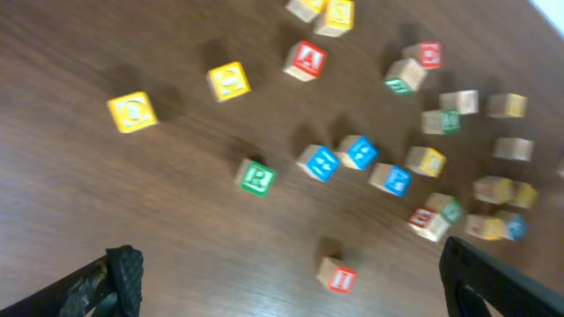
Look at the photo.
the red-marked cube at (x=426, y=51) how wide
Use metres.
0.029 m.
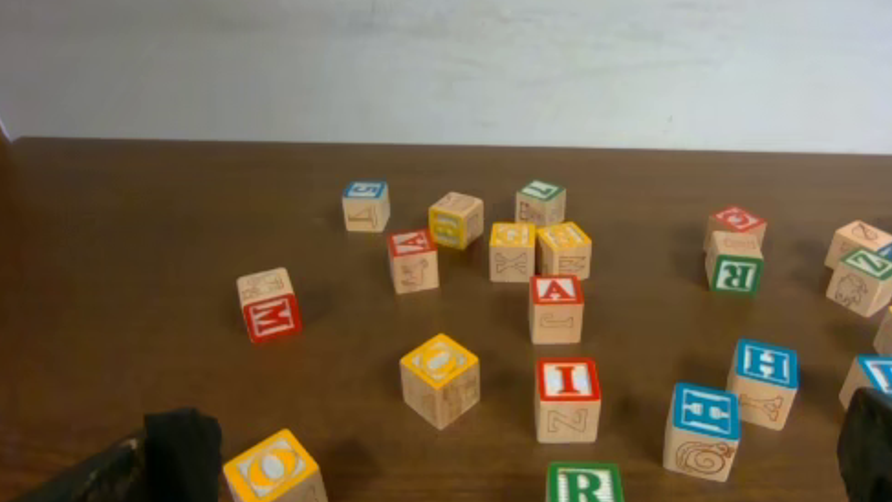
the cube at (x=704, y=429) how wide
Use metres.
0.032 m.
